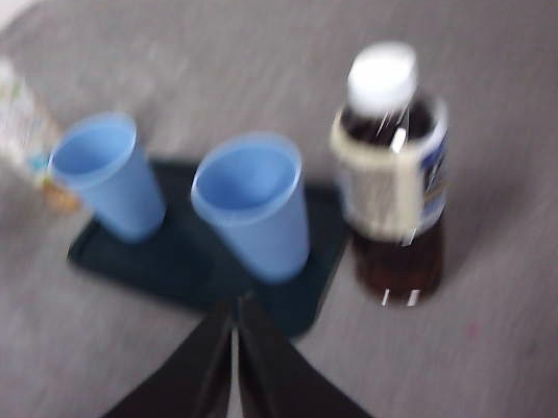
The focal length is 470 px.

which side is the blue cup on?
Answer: left
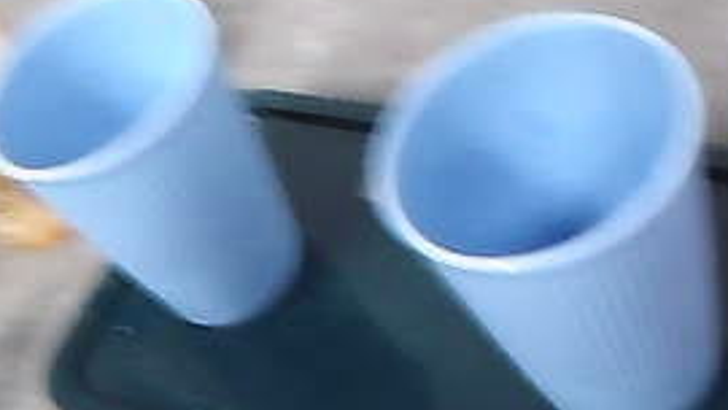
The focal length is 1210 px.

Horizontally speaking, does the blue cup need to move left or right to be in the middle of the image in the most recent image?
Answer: left
